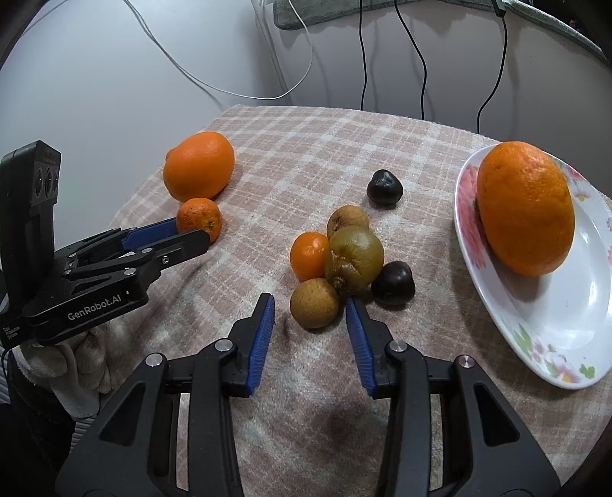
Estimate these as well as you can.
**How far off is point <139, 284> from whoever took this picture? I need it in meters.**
0.093 meters

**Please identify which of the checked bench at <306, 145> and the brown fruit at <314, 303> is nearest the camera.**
The brown fruit

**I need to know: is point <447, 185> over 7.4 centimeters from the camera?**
Yes

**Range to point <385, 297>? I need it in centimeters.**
11.2 centimeters

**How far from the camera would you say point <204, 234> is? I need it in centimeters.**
15.5 centimeters

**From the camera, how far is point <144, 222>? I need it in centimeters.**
23.0 centimeters

